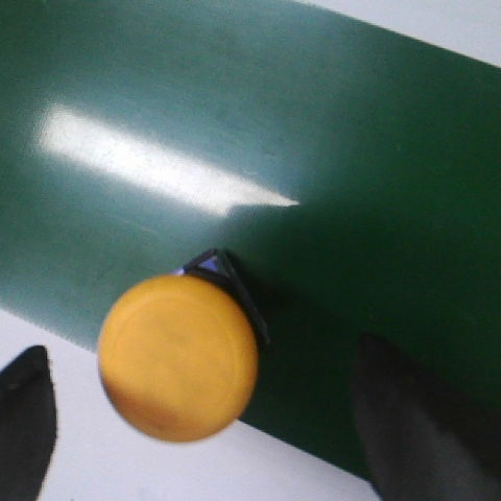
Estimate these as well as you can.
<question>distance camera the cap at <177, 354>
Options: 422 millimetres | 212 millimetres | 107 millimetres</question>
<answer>107 millimetres</answer>
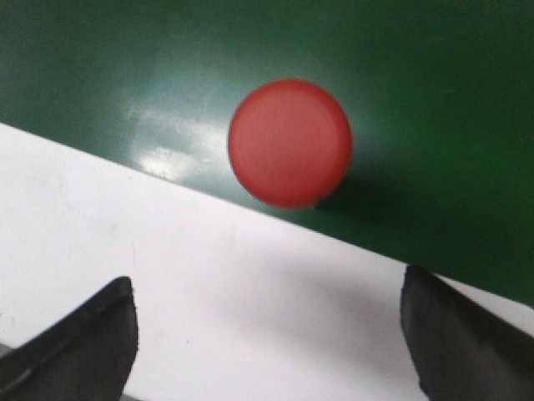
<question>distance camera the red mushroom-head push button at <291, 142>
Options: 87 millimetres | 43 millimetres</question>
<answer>87 millimetres</answer>
